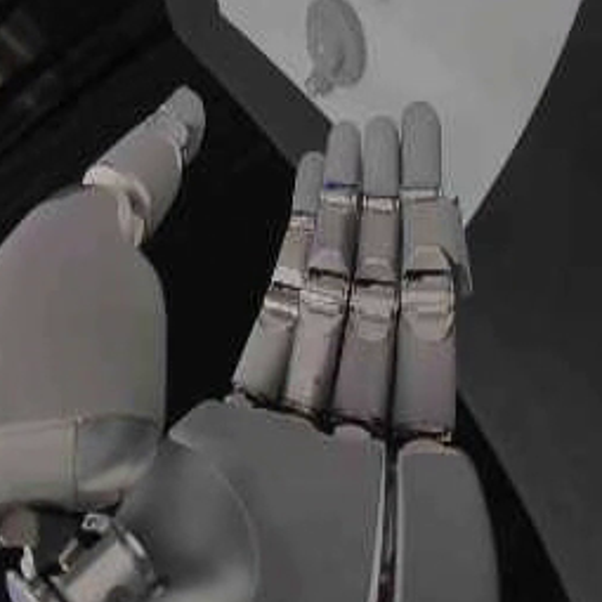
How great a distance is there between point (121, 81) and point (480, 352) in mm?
1251

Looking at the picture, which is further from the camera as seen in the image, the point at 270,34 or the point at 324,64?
the point at 270,34

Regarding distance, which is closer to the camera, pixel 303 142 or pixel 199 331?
pixel 303 142

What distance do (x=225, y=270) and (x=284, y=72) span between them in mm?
560

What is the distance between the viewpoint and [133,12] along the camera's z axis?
835 millimetres

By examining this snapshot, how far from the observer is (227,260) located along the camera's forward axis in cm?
82.4

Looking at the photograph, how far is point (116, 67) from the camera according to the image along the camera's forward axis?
3.112 feet

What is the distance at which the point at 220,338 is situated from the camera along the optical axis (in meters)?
0.774

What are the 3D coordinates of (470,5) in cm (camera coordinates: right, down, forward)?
(8.5, -9.8, 11.3)

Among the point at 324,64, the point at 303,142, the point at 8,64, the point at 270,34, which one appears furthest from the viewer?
the point at 8,64

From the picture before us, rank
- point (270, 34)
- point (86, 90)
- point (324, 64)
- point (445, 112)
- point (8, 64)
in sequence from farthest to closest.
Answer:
point (86, 90) > point (8, 64) > point (270, 34) > point (324, 64) > point (445, 112)

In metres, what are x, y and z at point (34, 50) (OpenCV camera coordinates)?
(-0.898, -0.678, 0.704)

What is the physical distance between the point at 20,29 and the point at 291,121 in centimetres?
107.9

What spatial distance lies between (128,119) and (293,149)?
0.832m

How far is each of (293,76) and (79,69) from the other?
1.098 m

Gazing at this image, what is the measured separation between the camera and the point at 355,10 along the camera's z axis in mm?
175

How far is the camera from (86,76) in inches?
35.42

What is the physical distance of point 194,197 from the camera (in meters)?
0.857

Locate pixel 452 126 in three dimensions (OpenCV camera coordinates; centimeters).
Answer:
(9.0, -7.3, 16.6)

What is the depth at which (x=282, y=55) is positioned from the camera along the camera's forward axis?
0.939 feet

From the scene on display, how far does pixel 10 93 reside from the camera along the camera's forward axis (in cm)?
74.9

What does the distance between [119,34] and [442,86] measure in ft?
3.959

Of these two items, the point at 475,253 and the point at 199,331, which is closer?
the point at 475,253
